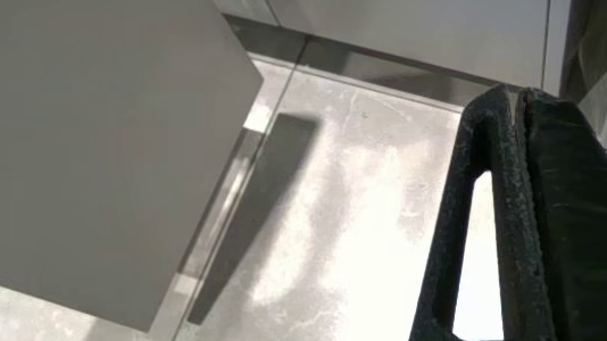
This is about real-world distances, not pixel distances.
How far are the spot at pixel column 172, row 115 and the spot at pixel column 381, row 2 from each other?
Best guess: 23cm.

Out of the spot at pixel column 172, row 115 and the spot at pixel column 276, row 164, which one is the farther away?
The more distant is the spot at pixel column 276, row 164.

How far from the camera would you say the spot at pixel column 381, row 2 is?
Its depth is about 73cm.

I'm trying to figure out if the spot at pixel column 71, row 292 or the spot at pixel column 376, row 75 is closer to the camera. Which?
The closer one is the spot at pixel column 71, row 292.

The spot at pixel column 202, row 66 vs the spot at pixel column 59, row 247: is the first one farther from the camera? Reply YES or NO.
YES

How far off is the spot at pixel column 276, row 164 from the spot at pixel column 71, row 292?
About 32cm, straight-line.

